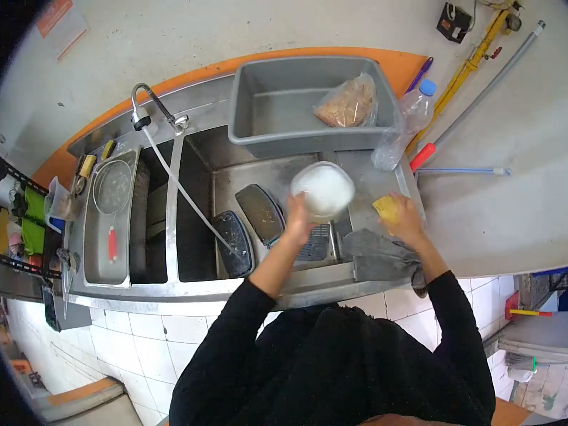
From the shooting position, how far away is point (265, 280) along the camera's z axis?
1.257ft

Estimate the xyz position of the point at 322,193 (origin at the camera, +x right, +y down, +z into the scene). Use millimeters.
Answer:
(92, -48, 509)

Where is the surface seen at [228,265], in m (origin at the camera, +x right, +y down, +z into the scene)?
(-0.211, 0.196, 0.793)

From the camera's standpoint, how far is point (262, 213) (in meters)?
0.861

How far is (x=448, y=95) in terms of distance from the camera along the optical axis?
55.1 centimetres

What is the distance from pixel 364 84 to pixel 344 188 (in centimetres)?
38.1

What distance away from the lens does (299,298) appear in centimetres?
50.1

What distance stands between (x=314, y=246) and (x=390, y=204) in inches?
15.26

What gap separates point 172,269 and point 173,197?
21.7 cm

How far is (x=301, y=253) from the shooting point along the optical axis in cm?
85.0

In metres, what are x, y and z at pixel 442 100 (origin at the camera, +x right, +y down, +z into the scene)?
(0.589, -0.437, 0.579)

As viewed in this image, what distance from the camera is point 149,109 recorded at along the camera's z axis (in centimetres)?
64.3

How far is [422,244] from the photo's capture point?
39.2 centimetres

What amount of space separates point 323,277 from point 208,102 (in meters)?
0.716

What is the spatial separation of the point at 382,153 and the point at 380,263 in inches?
11.56

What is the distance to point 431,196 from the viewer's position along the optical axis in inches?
37.91

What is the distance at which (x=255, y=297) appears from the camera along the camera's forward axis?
40.8cm
